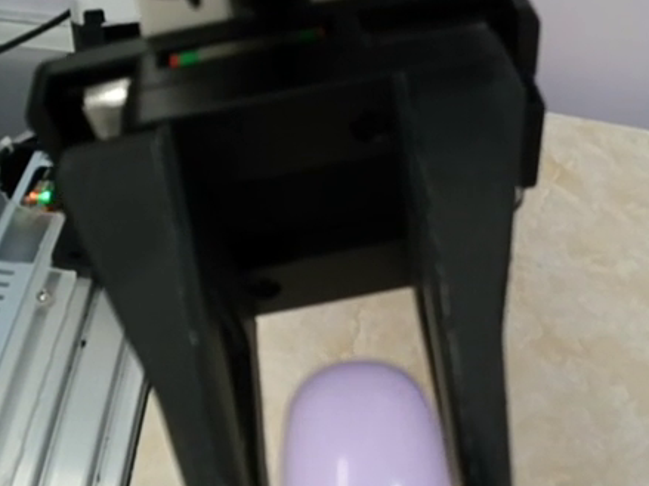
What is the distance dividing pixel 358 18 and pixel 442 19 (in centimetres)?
1.7

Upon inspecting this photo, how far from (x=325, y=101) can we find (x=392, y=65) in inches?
0.53

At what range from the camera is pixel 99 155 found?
0.126m

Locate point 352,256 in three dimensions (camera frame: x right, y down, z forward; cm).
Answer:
(0.6, 0.3, 16.5)

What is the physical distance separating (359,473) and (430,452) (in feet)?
0.036

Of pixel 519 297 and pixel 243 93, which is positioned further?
pixel 519 297

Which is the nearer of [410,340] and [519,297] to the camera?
[410,340]

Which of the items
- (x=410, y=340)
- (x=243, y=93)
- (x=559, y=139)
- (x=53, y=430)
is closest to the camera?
(x=243, y=93)

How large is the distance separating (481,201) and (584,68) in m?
0.685

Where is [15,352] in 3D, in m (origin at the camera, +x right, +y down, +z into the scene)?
(-0.191, 0.068, 0.447)

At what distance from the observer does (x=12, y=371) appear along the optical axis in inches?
17.23

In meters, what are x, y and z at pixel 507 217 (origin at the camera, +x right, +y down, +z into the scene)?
(0.029, -0.004, 0.117)

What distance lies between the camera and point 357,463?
0.270 ft

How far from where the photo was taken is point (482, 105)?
0.123 metres

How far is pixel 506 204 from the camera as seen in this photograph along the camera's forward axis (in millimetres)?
117

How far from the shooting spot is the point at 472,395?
106mm

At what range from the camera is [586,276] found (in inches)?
22.02

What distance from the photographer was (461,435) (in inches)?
4.12

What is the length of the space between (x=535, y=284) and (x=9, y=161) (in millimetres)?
412

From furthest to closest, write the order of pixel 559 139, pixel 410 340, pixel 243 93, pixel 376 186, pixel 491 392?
pixel 559 139
pixel 410 340
pixel 376 186
pixel 243 93
pixel 491 392

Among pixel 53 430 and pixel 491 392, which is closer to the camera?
pixel 491 392

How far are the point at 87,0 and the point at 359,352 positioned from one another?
0.902ft

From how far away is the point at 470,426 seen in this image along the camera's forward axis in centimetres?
10.5
